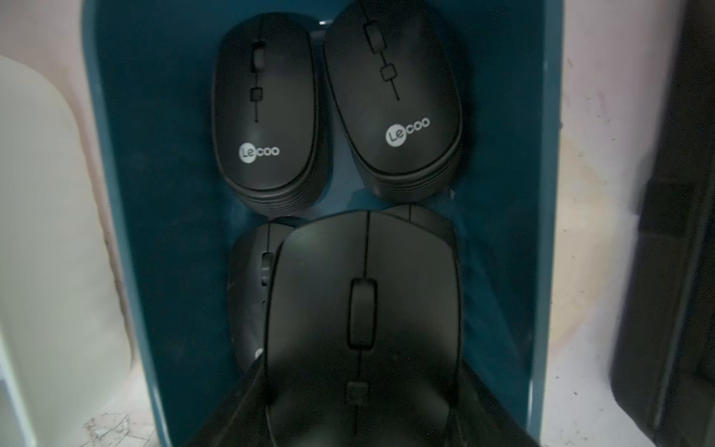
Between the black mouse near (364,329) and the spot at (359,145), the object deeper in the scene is the spot at (359,145).
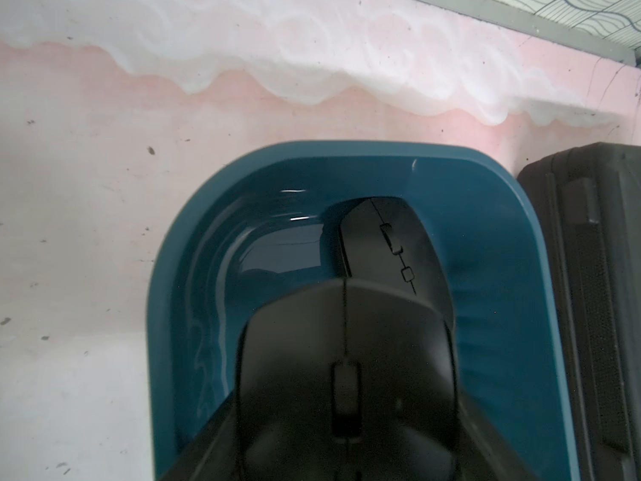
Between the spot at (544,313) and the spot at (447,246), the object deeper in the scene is the spot at (447,246).
